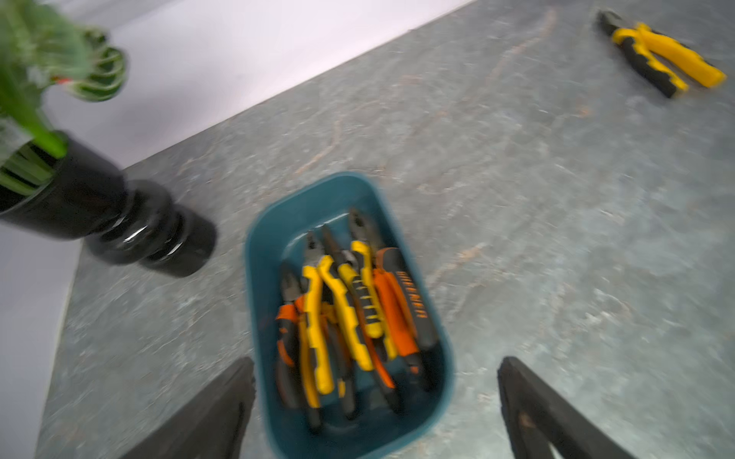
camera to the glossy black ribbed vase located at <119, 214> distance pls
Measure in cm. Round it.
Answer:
Looking through the camera, the glossy black ribbed vase located at <119, 214> is about 28 centimetres away.
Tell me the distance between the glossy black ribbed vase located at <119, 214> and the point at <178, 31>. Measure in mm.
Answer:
The actual distance between the glossy black ribbed vase located at <119, 214> and the point at <178, 31> is close to 302 millimetres.
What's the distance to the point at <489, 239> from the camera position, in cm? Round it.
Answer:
The z-distance from the camera to the point at <489, 239> is 30 centimetres.
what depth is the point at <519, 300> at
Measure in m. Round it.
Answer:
Along the camera's viewing axis, the point at <519, 300> is 0.26 metres out.
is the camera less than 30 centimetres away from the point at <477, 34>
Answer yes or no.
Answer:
no
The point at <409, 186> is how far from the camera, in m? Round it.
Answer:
The z-distance from the camera to the point at <409, 186> is 0.35 metres.
